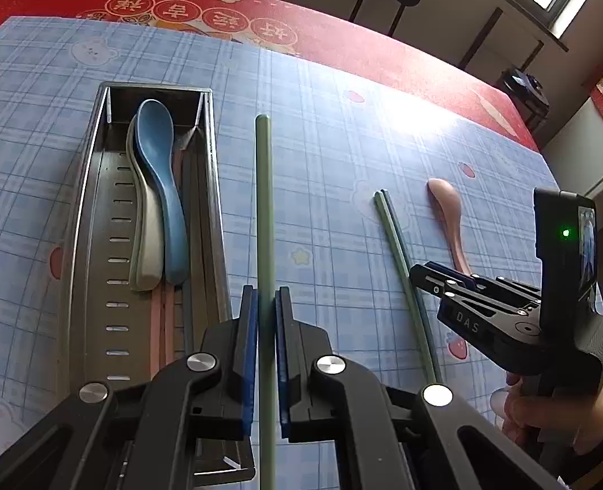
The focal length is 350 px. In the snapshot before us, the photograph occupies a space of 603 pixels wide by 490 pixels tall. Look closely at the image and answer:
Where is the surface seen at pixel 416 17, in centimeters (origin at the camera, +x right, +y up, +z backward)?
(50.0, 90.6, -115.3)

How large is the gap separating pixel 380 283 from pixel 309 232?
0.073m

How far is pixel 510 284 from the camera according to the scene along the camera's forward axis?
0.247m

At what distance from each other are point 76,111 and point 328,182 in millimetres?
246

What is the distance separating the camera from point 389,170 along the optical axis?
36.2 centimetres

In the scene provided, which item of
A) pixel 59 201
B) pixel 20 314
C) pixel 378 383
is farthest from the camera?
pixel 59 201

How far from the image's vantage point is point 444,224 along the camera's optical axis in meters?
0.353

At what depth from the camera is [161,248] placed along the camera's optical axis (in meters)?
0.208

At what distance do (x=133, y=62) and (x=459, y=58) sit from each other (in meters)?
1.522

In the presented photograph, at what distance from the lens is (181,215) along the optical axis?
0.222m

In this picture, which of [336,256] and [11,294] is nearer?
[11,294]

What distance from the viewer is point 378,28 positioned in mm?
1168

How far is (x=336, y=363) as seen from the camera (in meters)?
0.083

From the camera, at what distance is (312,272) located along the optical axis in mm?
267

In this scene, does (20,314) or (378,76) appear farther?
(378,76)

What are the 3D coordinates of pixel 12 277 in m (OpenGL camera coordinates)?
(-0.191, -0.028, -0.174)

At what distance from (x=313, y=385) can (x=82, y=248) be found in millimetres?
179

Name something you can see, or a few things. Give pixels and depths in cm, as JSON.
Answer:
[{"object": "pink spoon", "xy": [448, 215], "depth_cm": 34.6}, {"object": "steel tray", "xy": [90, 260], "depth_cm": 20.4}, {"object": "blue spoon", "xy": [161, 181], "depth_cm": 22.2}, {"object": "green chopstick", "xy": [263, 192], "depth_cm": 14.1}]
